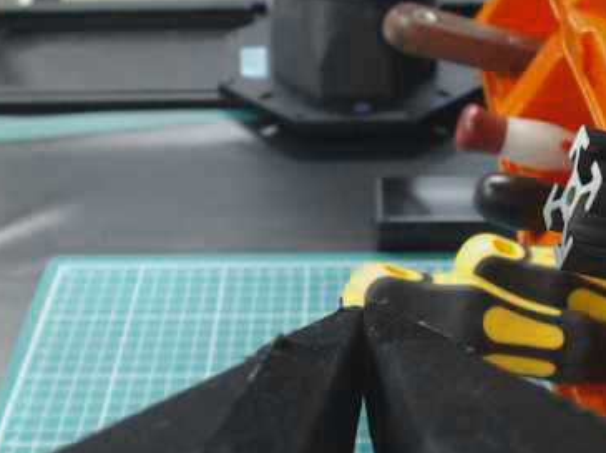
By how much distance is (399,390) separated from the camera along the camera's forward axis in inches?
4.50

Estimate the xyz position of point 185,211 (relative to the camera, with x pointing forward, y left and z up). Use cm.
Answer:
(61.5, 6.7, 0.8)

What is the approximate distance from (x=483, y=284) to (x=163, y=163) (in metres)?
0.39

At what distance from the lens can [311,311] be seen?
21.31 inches

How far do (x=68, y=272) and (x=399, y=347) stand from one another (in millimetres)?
465

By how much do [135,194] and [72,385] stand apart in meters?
0.15

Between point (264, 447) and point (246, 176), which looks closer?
point (264, 447)

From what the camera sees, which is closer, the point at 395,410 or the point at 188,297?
the point at 395,410

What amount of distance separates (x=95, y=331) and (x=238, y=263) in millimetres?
85

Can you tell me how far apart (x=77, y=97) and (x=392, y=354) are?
2.017ft

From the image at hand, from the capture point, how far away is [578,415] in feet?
0.33

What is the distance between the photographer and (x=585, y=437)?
9.3 cm

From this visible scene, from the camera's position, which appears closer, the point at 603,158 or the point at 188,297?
the point at 603,158

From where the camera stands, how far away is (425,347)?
12.5cm

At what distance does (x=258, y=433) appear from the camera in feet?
0.31

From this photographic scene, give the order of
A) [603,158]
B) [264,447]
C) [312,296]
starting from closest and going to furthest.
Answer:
[264,447]
[603,158]
[312,296]

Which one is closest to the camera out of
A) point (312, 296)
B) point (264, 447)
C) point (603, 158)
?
point (264, 447)

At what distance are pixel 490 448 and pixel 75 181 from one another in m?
0.57

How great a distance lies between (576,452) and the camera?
0.293 feet

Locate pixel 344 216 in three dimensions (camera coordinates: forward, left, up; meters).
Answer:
(0.608, -0.023, 0.006)

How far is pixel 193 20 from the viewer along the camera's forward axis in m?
0.80

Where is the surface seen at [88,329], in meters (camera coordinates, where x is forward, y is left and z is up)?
(0.537, 0.106, -0.051)

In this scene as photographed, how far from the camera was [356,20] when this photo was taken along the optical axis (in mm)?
613
